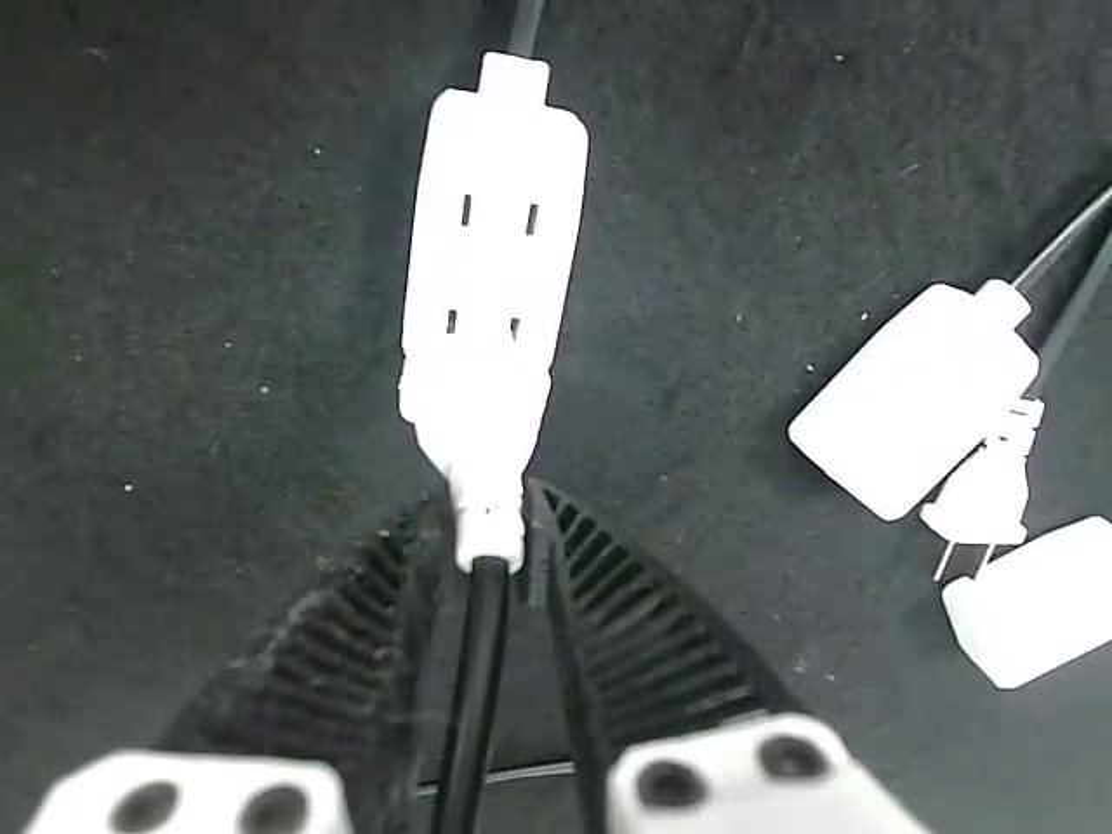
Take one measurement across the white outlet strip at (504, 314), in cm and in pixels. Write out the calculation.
True size: about 2.9 cm
Opposite edges: (405, 301), (560, 322)
Size in the image = sqrt((560 - 405)^2 + (322 - 301)^2) = 156 px
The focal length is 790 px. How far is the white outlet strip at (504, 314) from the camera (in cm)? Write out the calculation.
Depth = focal length * true size / size in the image = 790 * 2.9 / 156 = 14.7 cm
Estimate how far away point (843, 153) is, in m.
0.17
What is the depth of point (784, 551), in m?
0.21
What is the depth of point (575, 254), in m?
0.17
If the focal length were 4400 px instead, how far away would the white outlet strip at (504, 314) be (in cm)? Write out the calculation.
Depth = focal length * true size / size in the image = 4400 * 2.9 / 156 = 81.8 cm
